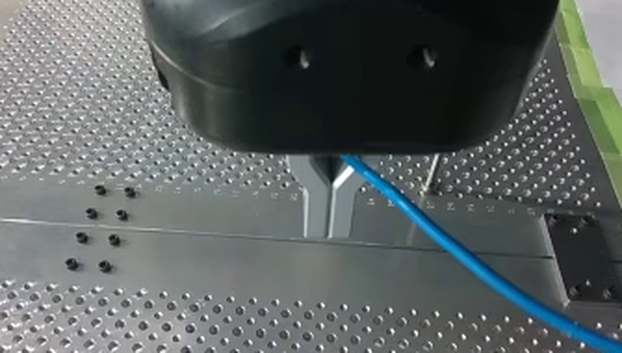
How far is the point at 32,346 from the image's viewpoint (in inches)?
17.78

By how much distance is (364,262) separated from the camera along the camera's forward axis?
1.726ft

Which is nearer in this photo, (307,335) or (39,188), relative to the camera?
(307,335)

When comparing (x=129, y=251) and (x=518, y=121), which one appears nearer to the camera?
(x=129, y=251)

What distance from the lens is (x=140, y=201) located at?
562mm

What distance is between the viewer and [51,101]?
25.85 inches

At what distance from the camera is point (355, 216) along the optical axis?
565 millimetres

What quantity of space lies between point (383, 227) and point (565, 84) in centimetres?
33.9

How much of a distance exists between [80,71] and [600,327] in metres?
0.629

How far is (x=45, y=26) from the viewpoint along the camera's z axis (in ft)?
2.484

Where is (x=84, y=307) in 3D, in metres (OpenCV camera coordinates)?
(-0.196, 0.113, 0.478)

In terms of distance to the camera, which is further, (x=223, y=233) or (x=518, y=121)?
(x=518, y=121)

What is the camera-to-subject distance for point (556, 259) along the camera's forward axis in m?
0.537

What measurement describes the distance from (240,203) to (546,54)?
46.7 centimetres

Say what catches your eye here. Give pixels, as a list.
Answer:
- blue cable (481,266)

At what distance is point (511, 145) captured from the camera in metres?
0.645

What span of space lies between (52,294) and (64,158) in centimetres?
17.0

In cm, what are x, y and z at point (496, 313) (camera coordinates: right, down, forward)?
(16.2, 12.0, 49.9)
